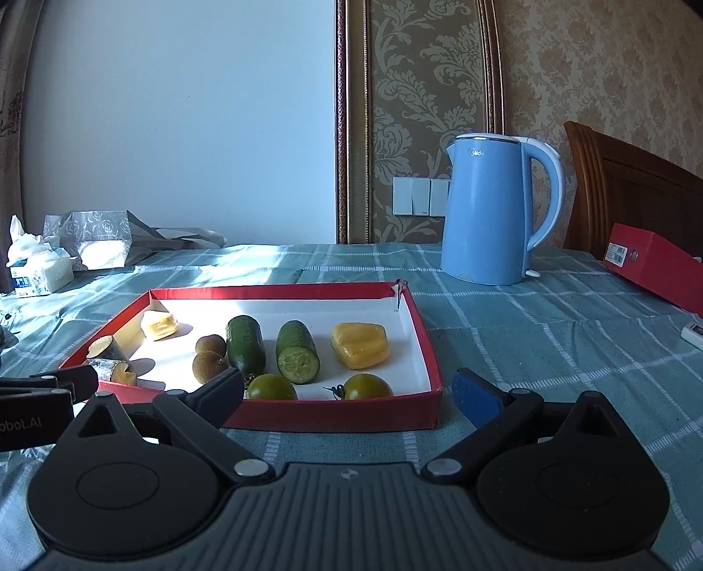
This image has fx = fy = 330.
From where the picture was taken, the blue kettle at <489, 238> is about 456mm away.
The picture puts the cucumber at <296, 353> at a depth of 249mm.
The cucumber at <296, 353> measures 32mm across.
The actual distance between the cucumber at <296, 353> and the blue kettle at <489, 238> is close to 348mm.
